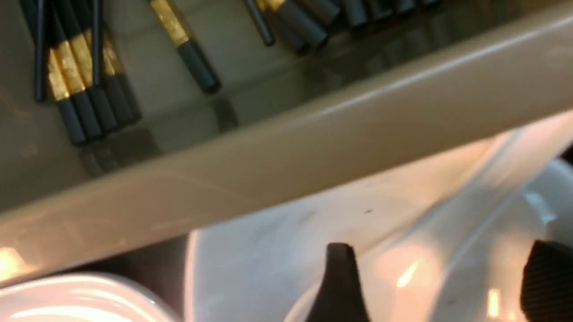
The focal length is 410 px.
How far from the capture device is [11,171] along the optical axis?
0.180 m

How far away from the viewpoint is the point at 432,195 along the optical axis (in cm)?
14.3

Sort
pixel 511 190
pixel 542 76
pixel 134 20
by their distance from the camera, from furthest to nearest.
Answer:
pixel 134 20
pixel 511 190
pixel 542 76

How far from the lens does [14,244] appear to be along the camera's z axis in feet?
0.271

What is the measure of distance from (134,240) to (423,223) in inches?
3.99

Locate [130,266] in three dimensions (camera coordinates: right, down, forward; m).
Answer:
(-0.066, 0.039, 0.163)

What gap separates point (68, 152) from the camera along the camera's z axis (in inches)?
6.89

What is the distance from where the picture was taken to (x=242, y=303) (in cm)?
15.9

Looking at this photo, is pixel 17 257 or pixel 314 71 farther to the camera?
pixel 314 71

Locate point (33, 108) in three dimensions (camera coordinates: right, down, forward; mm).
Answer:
(-113, -26, 176)

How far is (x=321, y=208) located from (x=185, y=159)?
0.087 metres

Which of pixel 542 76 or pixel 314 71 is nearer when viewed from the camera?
pixel 542 76

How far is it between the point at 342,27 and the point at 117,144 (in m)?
0.104

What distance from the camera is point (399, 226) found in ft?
0.485

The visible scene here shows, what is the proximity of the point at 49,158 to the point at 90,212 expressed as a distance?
0.119m

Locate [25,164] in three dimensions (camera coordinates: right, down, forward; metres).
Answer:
(-0.118, -0.002, 0.179)

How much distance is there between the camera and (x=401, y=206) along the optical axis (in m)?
0.148

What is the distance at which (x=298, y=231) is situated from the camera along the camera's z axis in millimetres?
154

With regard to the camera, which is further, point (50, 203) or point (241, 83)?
point (241, 83)

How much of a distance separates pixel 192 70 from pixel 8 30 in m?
0.086

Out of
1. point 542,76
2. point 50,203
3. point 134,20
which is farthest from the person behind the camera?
point 134,20

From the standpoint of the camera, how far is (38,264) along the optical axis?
0.082m

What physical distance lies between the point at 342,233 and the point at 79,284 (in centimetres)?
10.3
